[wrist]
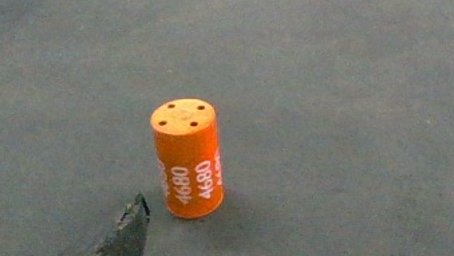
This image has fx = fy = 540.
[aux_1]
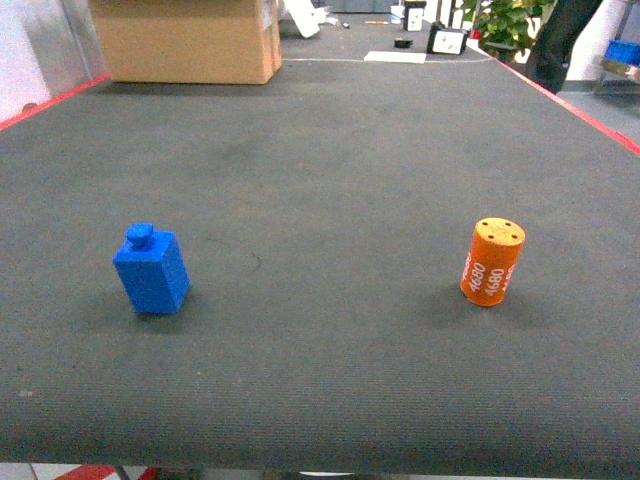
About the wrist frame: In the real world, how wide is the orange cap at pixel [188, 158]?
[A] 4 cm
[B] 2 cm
A

